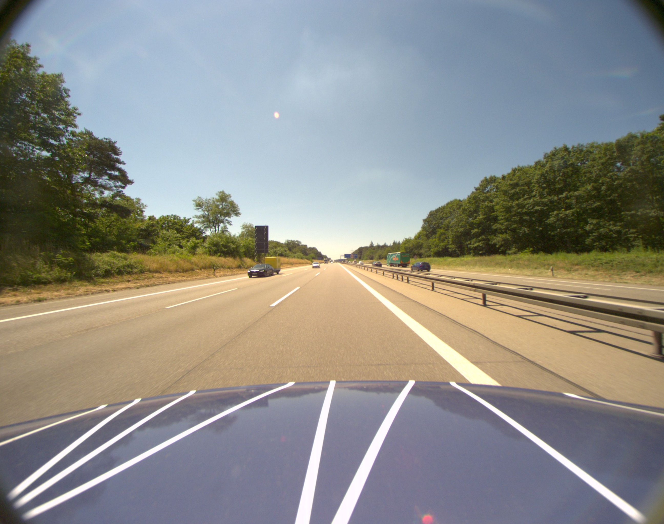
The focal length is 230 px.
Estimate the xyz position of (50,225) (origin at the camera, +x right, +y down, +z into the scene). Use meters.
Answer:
(-18.60, -2.55, 15.34)

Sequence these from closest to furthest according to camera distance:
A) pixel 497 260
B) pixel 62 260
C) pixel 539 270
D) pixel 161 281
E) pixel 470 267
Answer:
1. pixel 62 260
2. pixel 161 281
3. pixel 539 270
4. pixel 497 260
5. pixel 470 267

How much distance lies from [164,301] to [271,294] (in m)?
4.76

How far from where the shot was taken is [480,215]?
62.1m

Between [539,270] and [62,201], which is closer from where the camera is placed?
[62,201]

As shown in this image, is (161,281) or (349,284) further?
(161,281)

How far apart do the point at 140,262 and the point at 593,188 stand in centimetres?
5552

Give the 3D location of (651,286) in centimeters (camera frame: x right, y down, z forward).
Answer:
(2264, 158, 1660)

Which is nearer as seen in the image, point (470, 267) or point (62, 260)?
point (62, 260)

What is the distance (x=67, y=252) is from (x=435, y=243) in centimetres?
7997

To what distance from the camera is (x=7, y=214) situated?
58.4 ft

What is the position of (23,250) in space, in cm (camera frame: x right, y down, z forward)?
(-2113, -93, 1590)

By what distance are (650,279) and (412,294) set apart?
22543mm

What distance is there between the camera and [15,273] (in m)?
11.7

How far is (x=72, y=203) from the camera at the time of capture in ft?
66.5

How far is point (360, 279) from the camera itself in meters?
19.9

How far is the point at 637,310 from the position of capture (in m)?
7.69

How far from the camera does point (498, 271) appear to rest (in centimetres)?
3360

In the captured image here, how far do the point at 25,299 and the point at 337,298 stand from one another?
14.2 meters

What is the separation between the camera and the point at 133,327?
6.36 meters

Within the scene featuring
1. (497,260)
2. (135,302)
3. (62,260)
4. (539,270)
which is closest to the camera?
(135,302)

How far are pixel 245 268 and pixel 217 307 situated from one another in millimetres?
32242

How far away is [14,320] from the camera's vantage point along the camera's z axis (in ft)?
25.4
